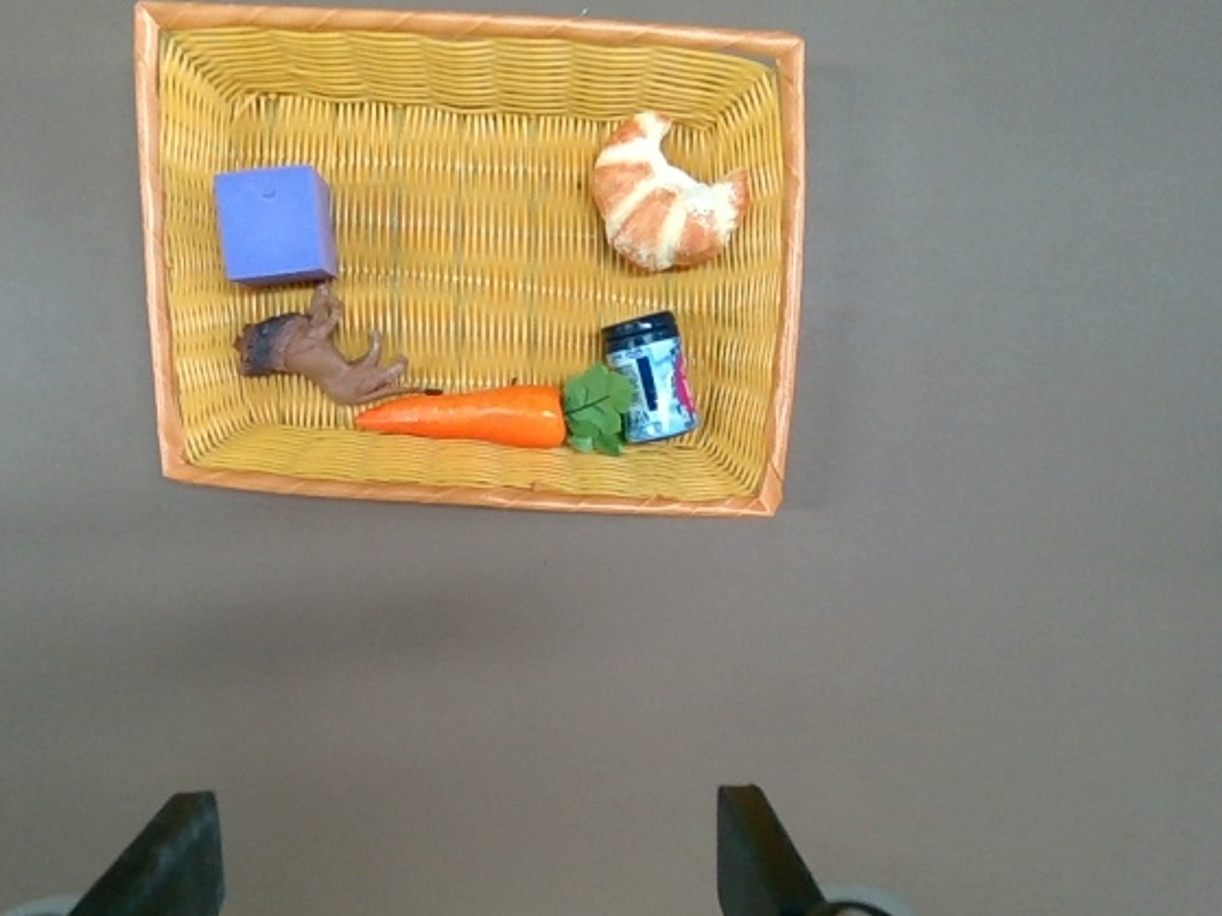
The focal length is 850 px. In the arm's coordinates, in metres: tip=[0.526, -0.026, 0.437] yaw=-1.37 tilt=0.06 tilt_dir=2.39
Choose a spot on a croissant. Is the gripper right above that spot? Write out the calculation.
Croissant: pixel (665, 217)
Spot straight below the gripper: (531, 498)
Offset right in the image ≈ 0.083 m
Offset up in the image ≈ 0.172 m
Image right, in the arm's axes = (cos(yaw), sin(yaw)) = (cos(-1.37), sin(-1.37)) = (0.199, -0.980)
Image up, in the arm's axes = (-sin(yaw), cos(yaw)) = (0.980, 0.199)
Move = offset right × image right + offset up × image up = 0.083 × (0.199, -0.980) + 0.172 × (0.980, 0.199) = (0.185, -0.047) m
Target = tip + move = (0.526, -0.026) + (0.185, -0.047) = (0.711, -0.073) m
Distance to move = √(0.185² + (-0.047)²) = 0.191 m
Lined up (within 0.02 m)? 0.191 ≥ 0.02, so no
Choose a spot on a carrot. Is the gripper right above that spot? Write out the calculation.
Carrot: pixel (519, 414)
Spot straight below the gripper: (531, 498)
Offset right in the image ≈ -0.009 m
Offset up in the image ≈ 0.052 m
Image right, in the arm's axes = (cos(yaw), sin(yaw)) = (cos(-1.37), sin(-1.37)) = (0.199, -0.980)
Image up, in the arm's axes = (-sin(yaw), cos(yaw)) = (0.980, 0.199)
Move = offset right × image right + offset up × image up = -0.009 × (0.199, -0.980) + 0.052 × (0.980, 0.199) = (0.049, 0.019) m
Target = tip + move = (0.526, -0.026) + (0.049, 0.019) = (0.575, -0.007) m
Distance to move = √(0.049² + 0.019²) = 0.053 m
Lined up (within 0.02 m)? 0.053 ≥ 0.02, so no
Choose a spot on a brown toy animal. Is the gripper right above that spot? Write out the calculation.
Brown toy animal: pixel (287, 342)
Spot straight below the gripper: (531, 498)
Offset right in the image ≈ -0.159 m
Offset up in the image ≈ 0.100 m
Image right, in the arm's axes = (cos(yaw), sin(yaw)) = (cos(-1.37), sin(-1.37)) = (0.199, -0.980)
Image up, in the arm's axes = (-sin(yaw), cos(yaw)) = (0.980, 0.199)
Move = offset right × image right + offset up × image up = -0.159 × (0.199, -0.980) + 0.100 × (0.980, 0.199) = (0.066, 0.176) m
Target = tip + move = (0.526, -0.026) + (0.066, 0.176) = (0.592, 0.150) m
Distance to move = √(0.066² + 0.176²) = 0.188 m
Lined up (within 0.02 m)? 0.188 ≥ 0.02, so no
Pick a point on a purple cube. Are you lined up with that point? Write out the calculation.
Purple cube: pixel (272, 210)
Spot straight below the gripper: (531, 498)
Offset right in the image ≈ -0.155 m
Offset up in the image ≈ 0.177 m
Image right, in the arm's axes = (cos(yaw), sin(yaw)) = (cos(-1.37), sin(-1.37)) = (0.199, -0.980)
Image up, in the arm's axes = (-sin(yaw), cos(yaw)) = (0.980, 0.199)
Move = offset right × image right + offset up × image up = -0.155 × (0.199, -0.980) + 0.177 × (0.980, 0.199) = (0.143, 0.187) m
Target = tip + move = (0.526, -0.026) + (0.143, 0.187) = (0.669, 0.161) m
Distance to move = √(0.143² + 0.187²) = 0.235 m
Lined up (within 0.02 m)? 0.235 ≥ 0.02, so no
